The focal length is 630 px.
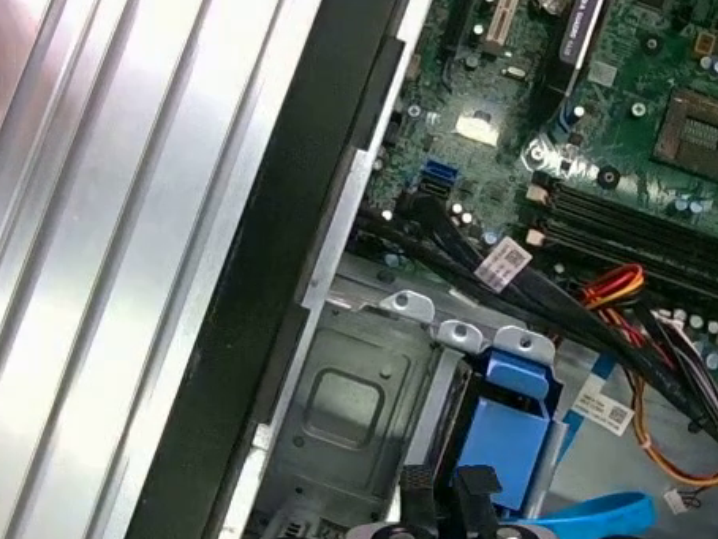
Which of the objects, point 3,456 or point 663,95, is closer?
point 663,95

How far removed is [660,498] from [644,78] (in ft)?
0.718

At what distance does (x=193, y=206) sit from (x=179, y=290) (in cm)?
4.6

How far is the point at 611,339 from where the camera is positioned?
0.797 feet

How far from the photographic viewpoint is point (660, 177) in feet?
1.017

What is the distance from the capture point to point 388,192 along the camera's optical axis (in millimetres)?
317

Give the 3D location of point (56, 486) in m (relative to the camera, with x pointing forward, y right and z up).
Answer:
(0.344, -0.159, -0.114)

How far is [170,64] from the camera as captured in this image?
1.145ft

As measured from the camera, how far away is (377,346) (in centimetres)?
32.7

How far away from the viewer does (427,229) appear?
0.880 ft

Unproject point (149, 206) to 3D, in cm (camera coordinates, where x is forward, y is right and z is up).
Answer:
(34.7, -11.3, 3.4)

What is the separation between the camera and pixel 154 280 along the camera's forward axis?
1.133 feet

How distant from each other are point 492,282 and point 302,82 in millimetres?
119

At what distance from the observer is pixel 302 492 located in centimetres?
32.6

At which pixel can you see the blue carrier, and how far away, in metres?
(511, 429), 0.173 metres

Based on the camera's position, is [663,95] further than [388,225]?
Yes

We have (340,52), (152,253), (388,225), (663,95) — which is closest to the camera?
(340,52)

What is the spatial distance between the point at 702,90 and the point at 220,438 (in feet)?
0.959

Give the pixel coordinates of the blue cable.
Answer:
[589, 517]
